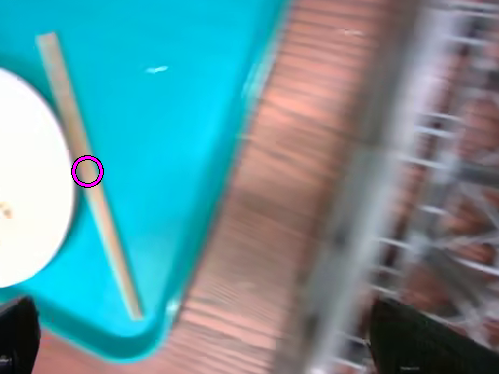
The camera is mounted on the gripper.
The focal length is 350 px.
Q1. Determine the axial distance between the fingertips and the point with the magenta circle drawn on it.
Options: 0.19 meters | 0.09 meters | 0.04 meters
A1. 0.19 meters

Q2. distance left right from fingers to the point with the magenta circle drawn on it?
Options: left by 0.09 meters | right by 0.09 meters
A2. left by 0.09 meters

